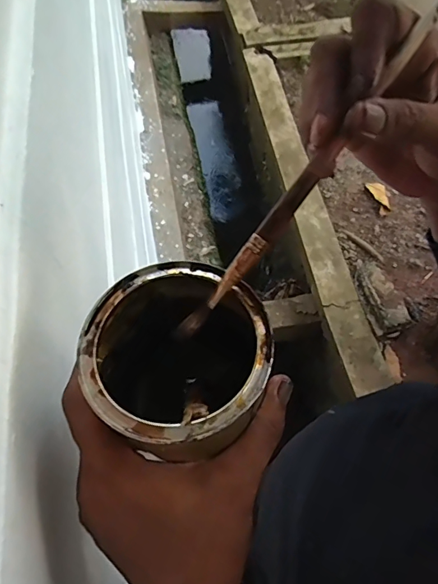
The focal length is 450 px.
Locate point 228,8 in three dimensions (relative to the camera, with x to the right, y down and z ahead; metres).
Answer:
(0.057, -1.556, 2.362)

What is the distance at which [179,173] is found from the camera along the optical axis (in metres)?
2.135

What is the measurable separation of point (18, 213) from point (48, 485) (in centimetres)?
17.1

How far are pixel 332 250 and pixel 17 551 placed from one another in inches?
57.54

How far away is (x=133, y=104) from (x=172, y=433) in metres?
2.120

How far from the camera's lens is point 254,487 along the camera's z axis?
9.71 inches

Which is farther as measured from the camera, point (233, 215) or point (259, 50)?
point (233, 215)

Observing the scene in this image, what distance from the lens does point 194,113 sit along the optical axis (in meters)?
2.690

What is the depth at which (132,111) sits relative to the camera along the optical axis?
6.615 ft

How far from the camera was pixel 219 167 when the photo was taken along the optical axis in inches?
96.97

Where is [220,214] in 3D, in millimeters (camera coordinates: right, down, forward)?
(15, -429, 2404)

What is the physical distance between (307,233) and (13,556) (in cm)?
151.7

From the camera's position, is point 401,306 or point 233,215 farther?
point 233,215

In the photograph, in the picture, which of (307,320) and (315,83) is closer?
(315,83)

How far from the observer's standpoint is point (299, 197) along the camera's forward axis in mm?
238

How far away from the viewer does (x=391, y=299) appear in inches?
57.46

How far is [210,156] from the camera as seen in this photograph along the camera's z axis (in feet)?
8.143

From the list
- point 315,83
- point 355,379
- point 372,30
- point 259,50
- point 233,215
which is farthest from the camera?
point 233,215

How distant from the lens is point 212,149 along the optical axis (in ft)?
8.293

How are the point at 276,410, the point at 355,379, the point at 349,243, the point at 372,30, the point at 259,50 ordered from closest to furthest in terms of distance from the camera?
the point at 372,30 < the point at 276,410 < the point at 355,379 < the point at 349,243 < the point at 259,50

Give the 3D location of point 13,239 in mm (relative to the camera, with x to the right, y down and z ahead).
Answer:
(-130, -35, 290)

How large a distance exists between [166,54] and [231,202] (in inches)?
39.75

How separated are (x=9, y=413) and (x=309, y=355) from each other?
4.716ft
